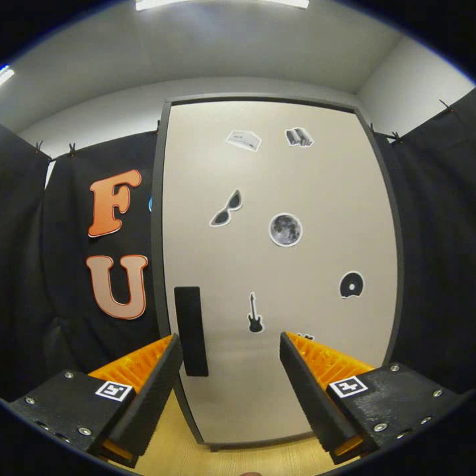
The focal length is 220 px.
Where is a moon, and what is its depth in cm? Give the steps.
Position in the image: (285, 229)
Opposite edges: (268, 230), (303, 230)
Apparent size = 303 − 268 = 35 px
Real size ≈ 4.7 cm
Distance = focal length × real size ÷ apparent size = 220 × 4.7 ÷ 35 = 29.5 cm
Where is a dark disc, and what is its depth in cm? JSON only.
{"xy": [351, 285], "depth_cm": 26.5}
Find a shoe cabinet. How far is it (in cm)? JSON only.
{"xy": [278, 264], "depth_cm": 27.4}
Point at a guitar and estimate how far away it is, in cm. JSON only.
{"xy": [252, 316], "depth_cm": 27.0}
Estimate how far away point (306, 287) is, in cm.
26.9
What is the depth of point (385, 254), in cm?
26.2
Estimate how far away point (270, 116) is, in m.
0.293
